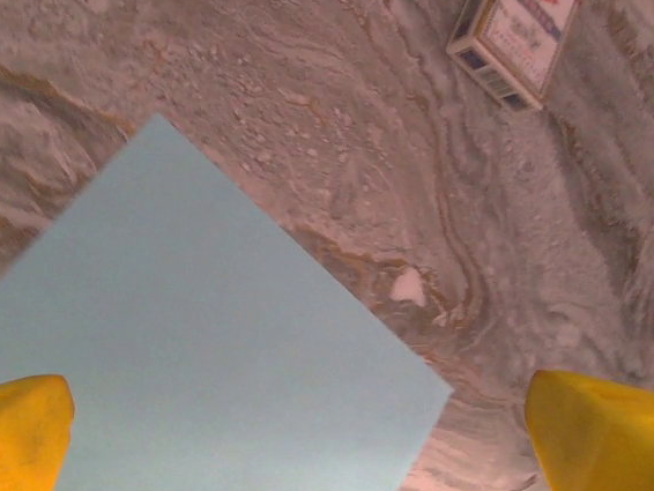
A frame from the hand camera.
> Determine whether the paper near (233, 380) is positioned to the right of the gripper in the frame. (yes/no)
No.
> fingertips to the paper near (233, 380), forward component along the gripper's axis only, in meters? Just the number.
0.069
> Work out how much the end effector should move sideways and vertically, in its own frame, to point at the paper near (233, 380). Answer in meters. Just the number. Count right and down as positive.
[-0.025, 0.062]
